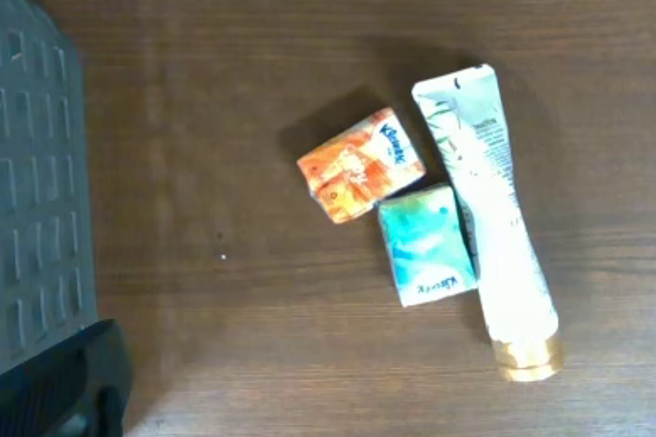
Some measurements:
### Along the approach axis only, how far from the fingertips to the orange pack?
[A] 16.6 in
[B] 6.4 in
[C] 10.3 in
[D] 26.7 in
C

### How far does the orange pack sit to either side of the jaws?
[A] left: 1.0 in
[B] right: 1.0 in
A

